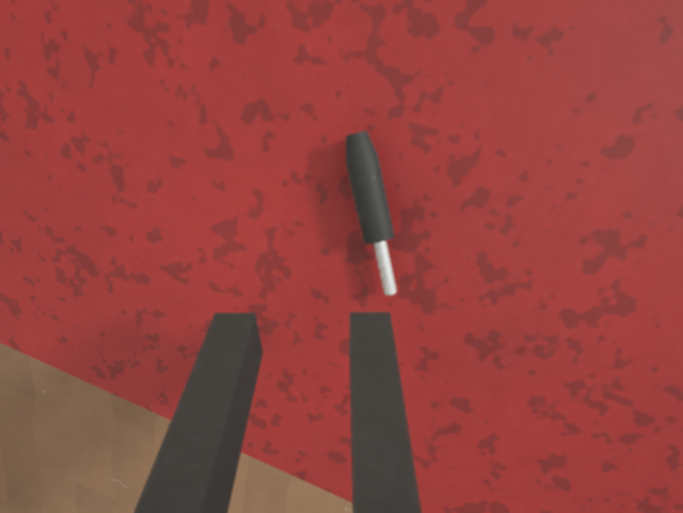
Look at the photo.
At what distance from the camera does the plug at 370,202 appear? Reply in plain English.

Seen from the camera, the plug at 370,202 lies at a depth of 0.103 m.

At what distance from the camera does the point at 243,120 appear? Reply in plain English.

Seen from the camera, the point at 243,120 lies at a depth of 0.114 m.

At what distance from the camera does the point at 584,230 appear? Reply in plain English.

Seen from the camera, the point at 584,230 lies at a depth of 0.102 m.

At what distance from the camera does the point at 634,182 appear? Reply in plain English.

Seen from the camera, the point at 634,182 lies at a depth of 0.096 m.

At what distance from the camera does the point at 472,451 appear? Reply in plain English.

Seen from the camera, the point at 472,451 lies at a depth of 0.131 m.

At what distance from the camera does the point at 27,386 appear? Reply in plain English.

Seen from the camera, the point at 27,386 lies at a depth of 0.174 m.

